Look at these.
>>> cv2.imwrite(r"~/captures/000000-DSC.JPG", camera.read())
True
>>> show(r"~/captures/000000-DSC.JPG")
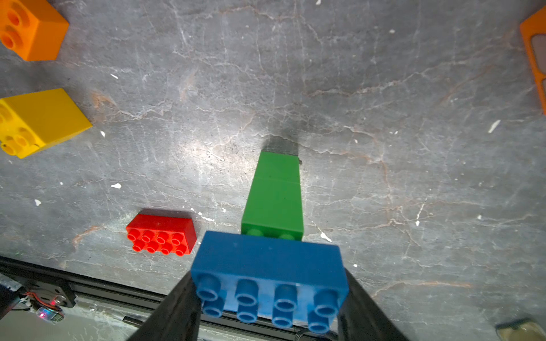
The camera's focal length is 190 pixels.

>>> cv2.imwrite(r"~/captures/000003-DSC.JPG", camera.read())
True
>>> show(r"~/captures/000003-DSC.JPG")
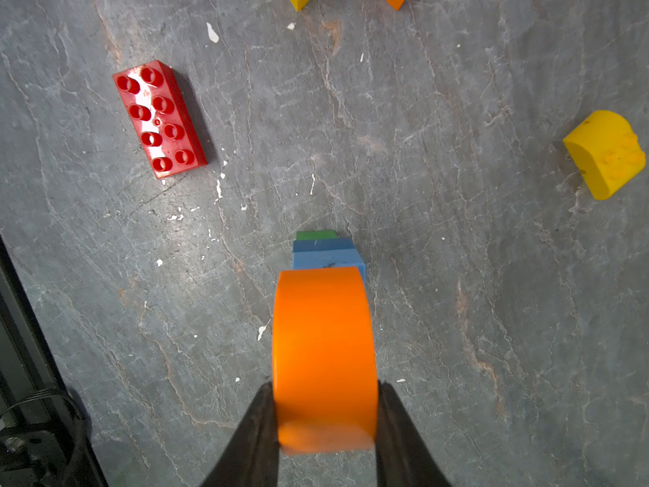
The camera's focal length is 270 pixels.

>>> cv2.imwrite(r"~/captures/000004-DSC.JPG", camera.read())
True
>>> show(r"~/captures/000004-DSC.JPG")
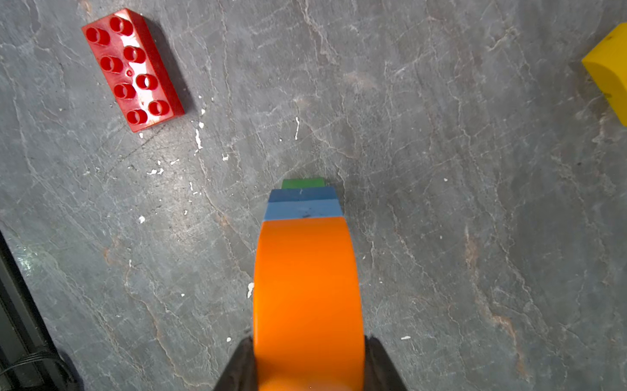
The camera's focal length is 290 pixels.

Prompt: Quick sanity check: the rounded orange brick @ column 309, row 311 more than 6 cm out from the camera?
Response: Yep.

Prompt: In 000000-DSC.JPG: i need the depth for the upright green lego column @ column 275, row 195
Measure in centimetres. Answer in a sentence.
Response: Measured from the camera, the upright green lego column @ column 275, row 195 is 11.4 cm away.

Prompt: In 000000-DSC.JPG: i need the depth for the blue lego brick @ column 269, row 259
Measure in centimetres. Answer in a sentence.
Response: Looking through the camera, the blue lego brick @ column 269, row 259 is about 8.1 cm away.

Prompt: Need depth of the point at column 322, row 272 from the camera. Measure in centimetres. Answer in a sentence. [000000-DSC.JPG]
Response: From the look of it, the point at column 322, row 272 is 7.8 cm from the camera.

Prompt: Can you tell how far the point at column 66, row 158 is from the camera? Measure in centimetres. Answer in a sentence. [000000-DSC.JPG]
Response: The estimated depth of the point at column 66, row 158 from the camera is 18.5 cm.

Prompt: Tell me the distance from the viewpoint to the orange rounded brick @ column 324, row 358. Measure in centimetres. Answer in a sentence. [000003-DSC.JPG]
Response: From the look of it, the orange rounded brick @ column 324, row 358 is 8.6 cm from the camera.

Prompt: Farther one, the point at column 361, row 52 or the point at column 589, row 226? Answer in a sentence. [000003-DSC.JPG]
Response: Of the point at column 361, row 52 and the point at column 589, row 226, the one farther from the camera is the point at column 589, row 226.

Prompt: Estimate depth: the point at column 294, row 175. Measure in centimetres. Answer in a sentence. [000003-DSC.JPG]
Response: The camera sees the point at column 294, row 175 at a depth of 21.5 cm.

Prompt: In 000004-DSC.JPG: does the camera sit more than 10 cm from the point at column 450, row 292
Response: Yep.

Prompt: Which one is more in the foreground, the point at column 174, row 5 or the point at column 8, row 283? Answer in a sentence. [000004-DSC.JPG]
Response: Between the point at column 8, row 283 and the point at column 174, row 5, the nearer to the camera turns out to be the point at column 174, row 5.

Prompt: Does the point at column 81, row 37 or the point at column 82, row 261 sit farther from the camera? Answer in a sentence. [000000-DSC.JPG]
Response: In terms of distance to the camera, between the point at column 81, row 37 and the point at column 82, row 261 the larger belongs to the point at column 82, row 261.

